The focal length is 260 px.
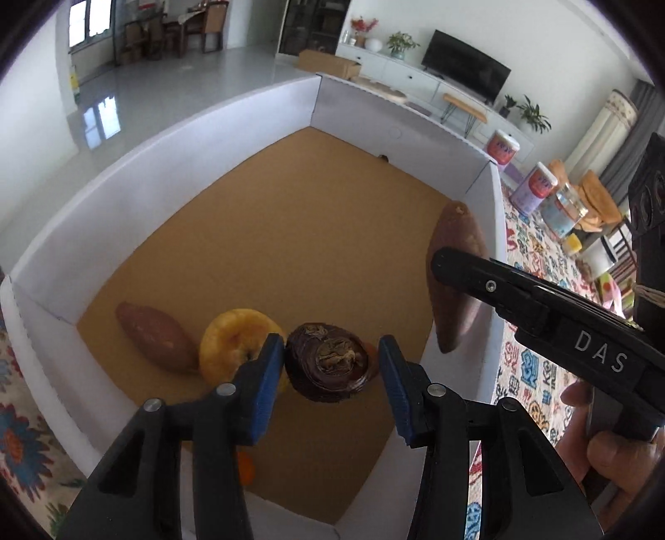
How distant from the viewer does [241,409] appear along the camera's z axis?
69 millimetres

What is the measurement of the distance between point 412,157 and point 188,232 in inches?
12.76

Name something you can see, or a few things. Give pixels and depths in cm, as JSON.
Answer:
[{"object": "sweet potato", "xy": [155, 335], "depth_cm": 14.3}, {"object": "yellow apple", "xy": [233, 344], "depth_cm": 14.2}, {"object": "dark brown round fruit", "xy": [328, 362], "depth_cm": 10.4}, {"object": "white box", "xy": [124, 195], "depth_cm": 15.8}]

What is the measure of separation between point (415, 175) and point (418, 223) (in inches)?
4.23

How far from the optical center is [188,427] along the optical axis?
61 mm

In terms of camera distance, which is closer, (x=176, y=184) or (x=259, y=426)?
(x=259, y=426)

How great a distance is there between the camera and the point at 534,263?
35.7 centimetres

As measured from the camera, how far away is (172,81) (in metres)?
1.60

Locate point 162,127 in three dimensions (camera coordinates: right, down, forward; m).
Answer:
(-1.054, -0.936, 1.174)

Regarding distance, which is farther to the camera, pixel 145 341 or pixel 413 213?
pixel 413 213

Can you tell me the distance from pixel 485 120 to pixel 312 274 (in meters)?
2.60

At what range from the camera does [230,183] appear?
278mm

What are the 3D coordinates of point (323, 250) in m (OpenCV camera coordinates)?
(-0.006, -0.025, 0.257)

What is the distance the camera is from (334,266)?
25.0cm

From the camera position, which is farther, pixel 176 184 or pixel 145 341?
pixel 176 184

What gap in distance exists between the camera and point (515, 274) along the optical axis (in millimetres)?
80

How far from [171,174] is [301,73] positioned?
2694mm

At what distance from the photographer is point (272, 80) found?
1.80m
